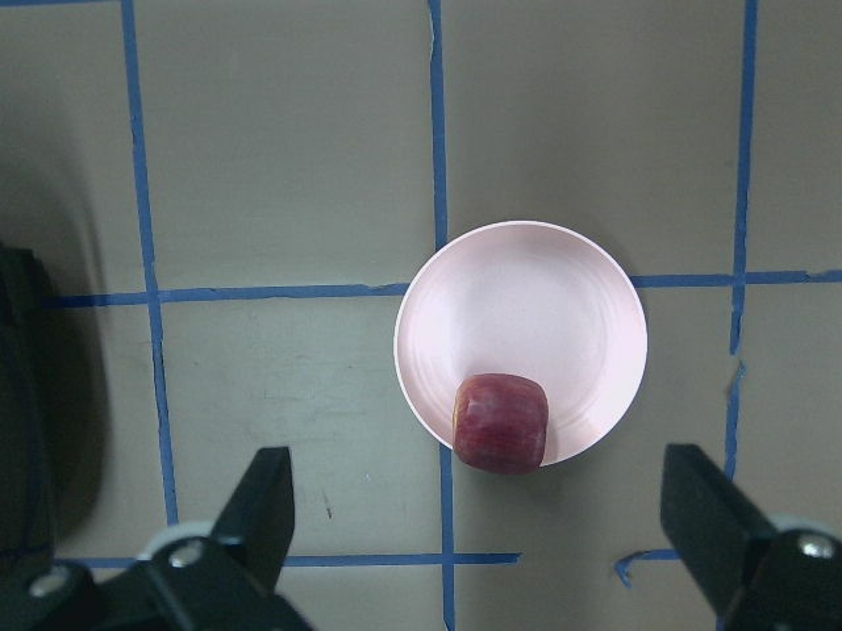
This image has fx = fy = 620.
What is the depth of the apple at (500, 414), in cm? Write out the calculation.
Real size: about 7.2 cm
Edge pixels: (495, 472), (505, 374)
Size in the image = sqrt((505 - 495)^2 + (472 - 374)^2) = 99 px
Distance from the camera = focal length * real size / size in the image = 620 * 7.2 / 99 = 45.1 cm
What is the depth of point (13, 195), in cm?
49.0
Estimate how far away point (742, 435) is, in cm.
51.2
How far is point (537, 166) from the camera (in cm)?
48.2
